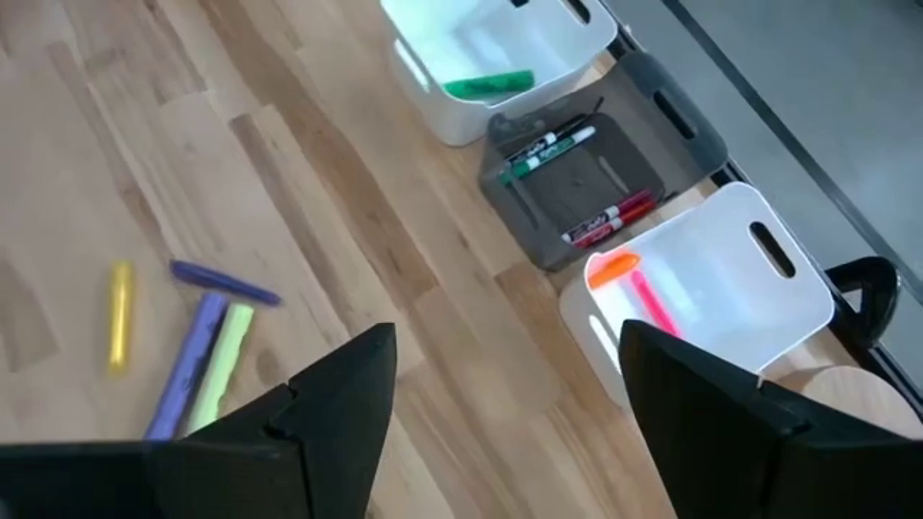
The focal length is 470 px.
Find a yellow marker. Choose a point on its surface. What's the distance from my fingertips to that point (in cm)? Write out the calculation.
Where the fingertips would meet: at (515, 338), depth ≈ 10.9 cm
Yellow marker: at (123, 276), depth ≈ 35.8 cm
Ahead = object depth − fingertip depth = 35.8 − 10.9 = 24.9 cm
Right of the fingertips ≈ -27.9 cm
Down from the fingertips ≈ -0.5 cm
Distance = √(ahead² + right² + down²) = √(24.9² + (-27.9)² + (-0.5)²) = 37.4 cm
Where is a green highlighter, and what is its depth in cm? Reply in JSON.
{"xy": [238, 316], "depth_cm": 35.8}
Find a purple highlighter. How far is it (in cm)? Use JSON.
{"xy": [212, 303], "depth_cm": 35.9}
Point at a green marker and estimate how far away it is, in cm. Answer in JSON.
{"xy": [476, 88], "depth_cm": 46.5}
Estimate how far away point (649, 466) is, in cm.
39.6
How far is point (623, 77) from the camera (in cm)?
45.9
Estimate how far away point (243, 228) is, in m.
0.396
